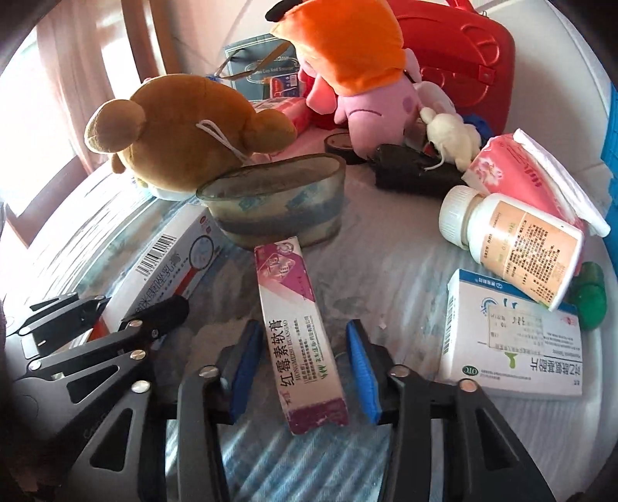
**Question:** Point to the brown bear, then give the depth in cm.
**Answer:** column 182, row 131, 11.5 cm

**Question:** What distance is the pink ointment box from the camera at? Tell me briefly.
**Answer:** Estimated at 10.3 cm.

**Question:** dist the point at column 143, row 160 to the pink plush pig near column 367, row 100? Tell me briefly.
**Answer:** Close to 18.6 cm.

